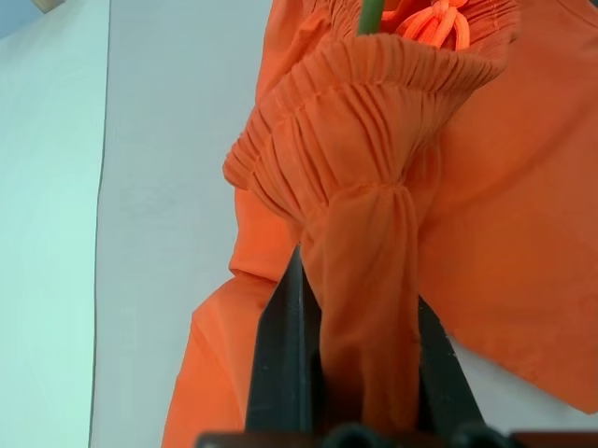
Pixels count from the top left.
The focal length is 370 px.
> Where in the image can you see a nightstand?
not visible
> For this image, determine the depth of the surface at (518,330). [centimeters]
approximately 16.5 centimetres
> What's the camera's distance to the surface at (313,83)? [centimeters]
approximately 6.7 centimetres
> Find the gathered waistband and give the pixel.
(374,149)
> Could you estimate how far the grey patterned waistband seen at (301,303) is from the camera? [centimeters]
can't see any grey patterned waistband
